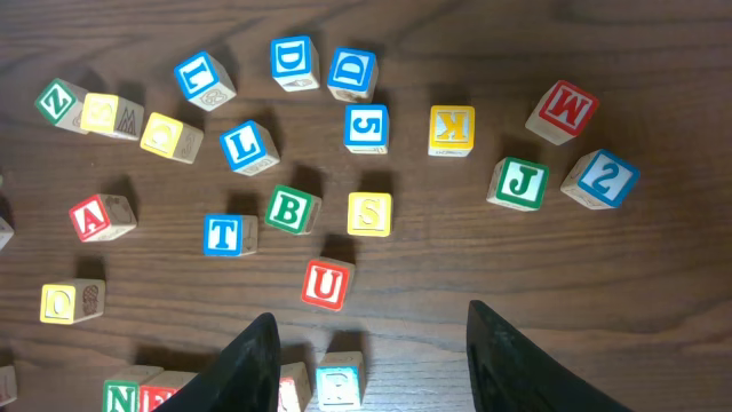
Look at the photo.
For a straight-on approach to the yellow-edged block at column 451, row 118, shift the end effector 60 mm right and 18 mm up.
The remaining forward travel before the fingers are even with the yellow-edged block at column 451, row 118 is 187 mm.
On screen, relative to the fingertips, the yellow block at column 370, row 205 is higher.
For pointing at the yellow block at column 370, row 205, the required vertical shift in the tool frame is down.
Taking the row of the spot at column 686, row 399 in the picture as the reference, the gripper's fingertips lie above it.
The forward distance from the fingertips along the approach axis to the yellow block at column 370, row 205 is 166 mm.
